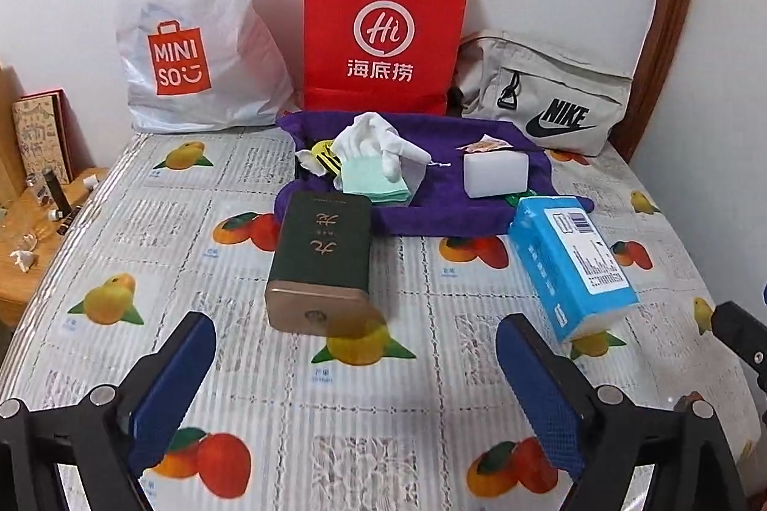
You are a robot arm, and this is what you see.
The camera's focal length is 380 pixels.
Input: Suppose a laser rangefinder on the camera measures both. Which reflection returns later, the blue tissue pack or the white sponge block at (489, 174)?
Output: the white sponge block
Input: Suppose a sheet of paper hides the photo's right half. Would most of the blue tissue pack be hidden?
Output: yes
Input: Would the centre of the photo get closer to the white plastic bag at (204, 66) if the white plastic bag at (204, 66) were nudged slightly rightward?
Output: yes
